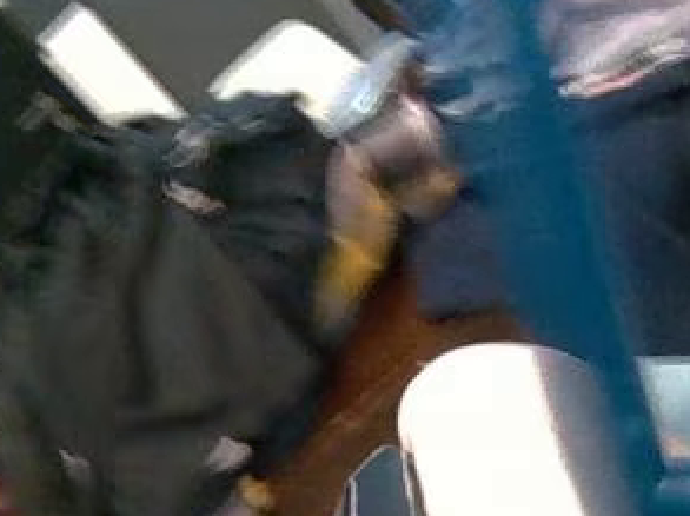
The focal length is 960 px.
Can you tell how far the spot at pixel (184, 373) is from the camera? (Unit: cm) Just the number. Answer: 59.9
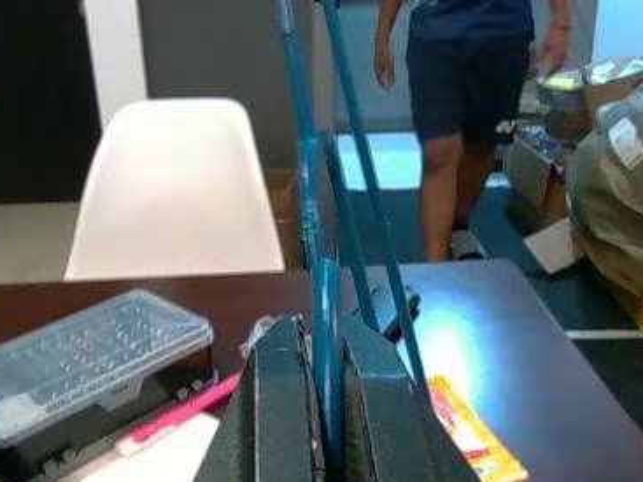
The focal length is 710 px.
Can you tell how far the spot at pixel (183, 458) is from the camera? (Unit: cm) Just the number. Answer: 42.2
